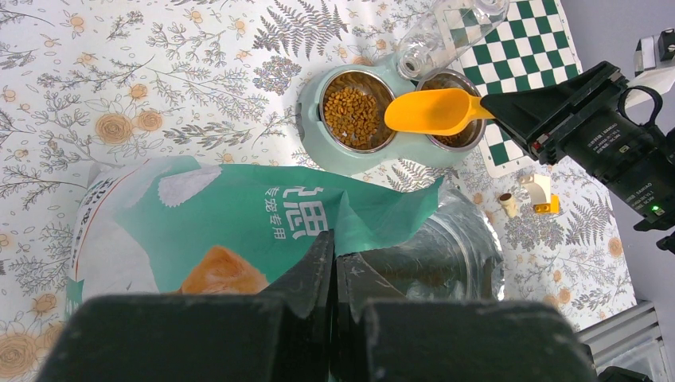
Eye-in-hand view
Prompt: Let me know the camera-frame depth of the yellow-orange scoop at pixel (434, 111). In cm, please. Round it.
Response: Close to 45 centimeters.

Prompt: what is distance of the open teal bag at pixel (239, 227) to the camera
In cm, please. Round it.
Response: Somewhere near 18 centimeters.

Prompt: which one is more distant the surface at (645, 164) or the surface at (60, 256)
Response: The farther one is the surface at (60, 256).

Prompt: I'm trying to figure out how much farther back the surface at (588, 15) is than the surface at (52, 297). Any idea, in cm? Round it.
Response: About 34 centimeters.

